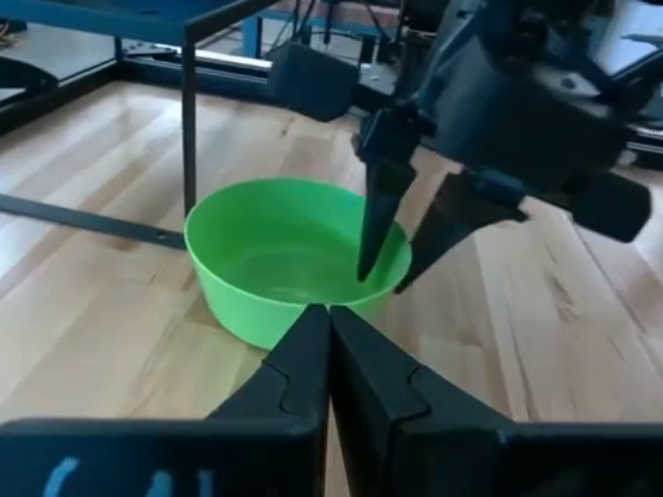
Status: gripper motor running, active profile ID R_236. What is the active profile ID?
R_236

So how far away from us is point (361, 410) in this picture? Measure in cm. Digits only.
7.5

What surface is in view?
A light wooden tabletop

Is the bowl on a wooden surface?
Yes, it is.

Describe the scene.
A green bowl sits on a light wooden surface, with a dark robotic gripper reaching over its rim from the right. The dark jaws of another gripper are in the foreground. A dark metal frame stands on the left, with cables and equipment in the background.

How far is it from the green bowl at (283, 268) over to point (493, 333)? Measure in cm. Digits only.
12.7

